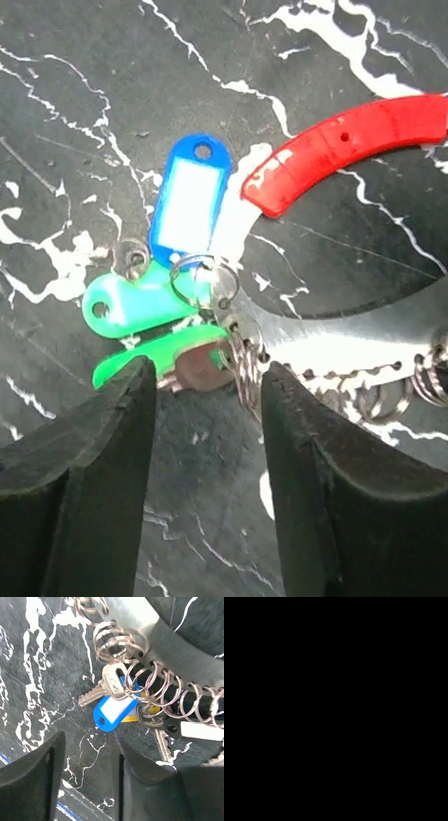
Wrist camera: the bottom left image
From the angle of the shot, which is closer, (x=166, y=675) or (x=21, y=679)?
(x=166, y=675)

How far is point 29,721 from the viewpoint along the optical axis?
23.9cm

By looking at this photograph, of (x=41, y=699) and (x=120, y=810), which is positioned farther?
(x=41, y=699)

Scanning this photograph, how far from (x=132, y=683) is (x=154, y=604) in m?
0.05

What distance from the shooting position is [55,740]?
118 mm

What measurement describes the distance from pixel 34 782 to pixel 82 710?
0.12 meters

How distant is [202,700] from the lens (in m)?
0.13

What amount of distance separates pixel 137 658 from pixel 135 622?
2.1 cm

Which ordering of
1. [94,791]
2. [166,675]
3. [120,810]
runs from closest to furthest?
[120,810] → [166,675] → [94,791]

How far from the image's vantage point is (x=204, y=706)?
0.13m

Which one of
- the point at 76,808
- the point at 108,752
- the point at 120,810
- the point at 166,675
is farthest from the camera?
the point at 76,808

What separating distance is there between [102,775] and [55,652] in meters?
0.13

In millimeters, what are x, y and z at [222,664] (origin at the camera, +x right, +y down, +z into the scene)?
(57, -23, 118)

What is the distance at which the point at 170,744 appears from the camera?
162mm

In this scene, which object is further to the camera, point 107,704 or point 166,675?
point 107,704

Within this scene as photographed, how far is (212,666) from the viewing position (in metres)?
0.12

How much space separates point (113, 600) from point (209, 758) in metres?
0.12

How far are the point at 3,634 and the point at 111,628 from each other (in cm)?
10.7

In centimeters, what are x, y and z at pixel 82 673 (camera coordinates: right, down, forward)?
(-2.3, -2.6, 16.7)

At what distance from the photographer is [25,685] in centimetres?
20.9

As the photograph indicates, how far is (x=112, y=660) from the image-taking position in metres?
0.15

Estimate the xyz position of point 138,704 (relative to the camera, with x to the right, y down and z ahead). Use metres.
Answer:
(0.018, -0.003, 0.156)

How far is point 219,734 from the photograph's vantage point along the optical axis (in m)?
0.14
